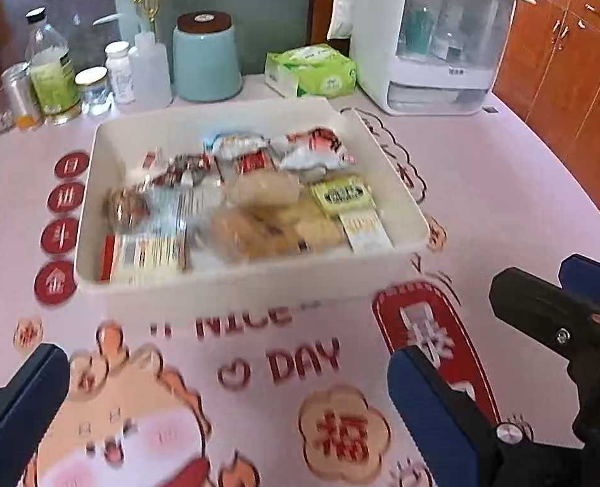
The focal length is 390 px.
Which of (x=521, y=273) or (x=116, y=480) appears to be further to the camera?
(x=116, y=480)

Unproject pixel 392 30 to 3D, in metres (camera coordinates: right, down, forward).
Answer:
(0.152, -0.313, 0.511)

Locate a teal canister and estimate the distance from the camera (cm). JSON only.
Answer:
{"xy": [207, 57], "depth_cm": 53.7}

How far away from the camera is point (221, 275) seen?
0.985ft

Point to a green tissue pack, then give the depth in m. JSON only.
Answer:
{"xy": [312, 69], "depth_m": 0.588}

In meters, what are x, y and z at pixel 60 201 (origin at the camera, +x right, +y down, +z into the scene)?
(-0.308, -0.055, 0.435)

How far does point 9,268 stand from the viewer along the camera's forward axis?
362 millimetres

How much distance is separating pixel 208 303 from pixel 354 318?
0.484 ft

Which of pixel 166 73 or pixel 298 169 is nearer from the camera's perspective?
pixel 298 169

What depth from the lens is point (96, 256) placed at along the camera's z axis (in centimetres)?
32.2

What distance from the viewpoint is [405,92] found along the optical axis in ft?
1.965

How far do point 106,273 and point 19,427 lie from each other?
27.9 cm

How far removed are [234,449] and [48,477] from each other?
0.168m

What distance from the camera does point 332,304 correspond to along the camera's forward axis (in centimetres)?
39.3

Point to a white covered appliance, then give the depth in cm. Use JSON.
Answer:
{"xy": [428, 25], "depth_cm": 53.4}

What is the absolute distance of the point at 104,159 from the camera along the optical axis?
1.313ft

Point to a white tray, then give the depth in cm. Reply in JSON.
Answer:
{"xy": [244, 282], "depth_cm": 31.7}

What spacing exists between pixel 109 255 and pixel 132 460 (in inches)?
7.50

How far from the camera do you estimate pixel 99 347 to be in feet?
1.074

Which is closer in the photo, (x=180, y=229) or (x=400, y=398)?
(x=400, y=398)

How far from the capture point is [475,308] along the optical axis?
0.412 metres
